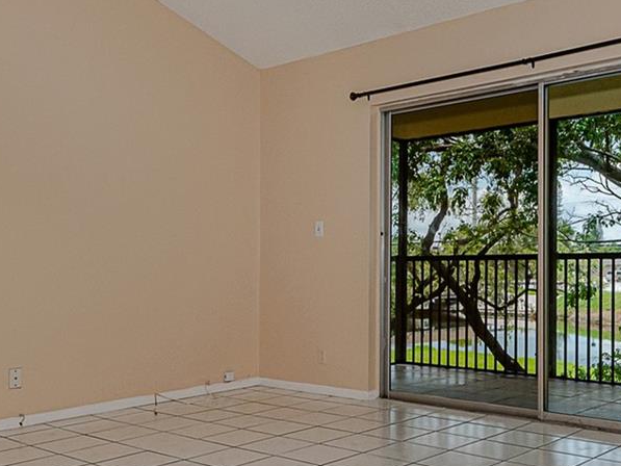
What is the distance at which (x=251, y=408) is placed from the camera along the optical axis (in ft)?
17.3

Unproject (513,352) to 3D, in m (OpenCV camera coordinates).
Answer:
(1.42, 0.83, 5.29)

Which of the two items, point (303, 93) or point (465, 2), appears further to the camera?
point (303, 93)

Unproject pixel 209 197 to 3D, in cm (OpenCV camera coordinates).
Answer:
(-74, -27, 586)

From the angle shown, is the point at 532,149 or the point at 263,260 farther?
the point at 263,260

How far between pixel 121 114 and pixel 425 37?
6.98 ft

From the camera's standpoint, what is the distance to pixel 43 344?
4871 millimetres

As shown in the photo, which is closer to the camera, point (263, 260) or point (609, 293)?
point (609, 293)

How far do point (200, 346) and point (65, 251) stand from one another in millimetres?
1292

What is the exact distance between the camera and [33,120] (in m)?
4.87

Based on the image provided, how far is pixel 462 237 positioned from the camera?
5405 millimetres

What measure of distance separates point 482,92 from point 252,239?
7.23ft

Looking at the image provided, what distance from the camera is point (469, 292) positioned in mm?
5484

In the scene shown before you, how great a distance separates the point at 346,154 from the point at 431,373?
1.74 meters

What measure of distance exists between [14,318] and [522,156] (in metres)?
3.32

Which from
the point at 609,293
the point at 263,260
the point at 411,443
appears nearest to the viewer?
the point at 411,443

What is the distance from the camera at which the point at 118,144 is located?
5296 mm

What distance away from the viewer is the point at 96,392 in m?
5.14

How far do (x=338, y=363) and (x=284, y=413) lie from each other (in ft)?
2.44

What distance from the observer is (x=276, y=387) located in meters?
6.04

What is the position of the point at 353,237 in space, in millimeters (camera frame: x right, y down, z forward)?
(322, 35, 5582)

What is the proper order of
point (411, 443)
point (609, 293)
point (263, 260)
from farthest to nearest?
1. point (263, 260)
2. point (609, 293)
3. point (411, 443)

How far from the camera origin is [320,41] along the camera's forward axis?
18.6 ft
